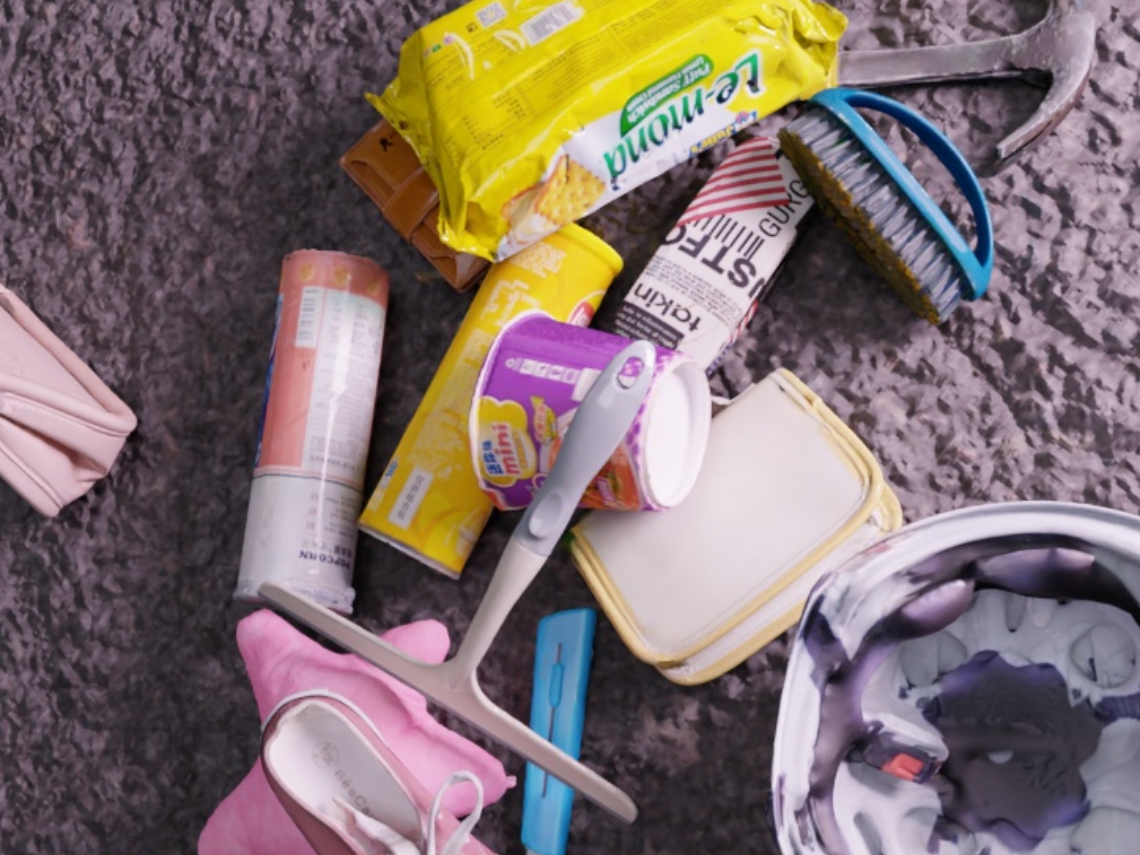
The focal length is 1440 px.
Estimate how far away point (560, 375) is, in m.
0.728
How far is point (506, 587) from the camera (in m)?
0.718
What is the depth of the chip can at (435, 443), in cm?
85.1
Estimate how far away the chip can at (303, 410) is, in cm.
88.1
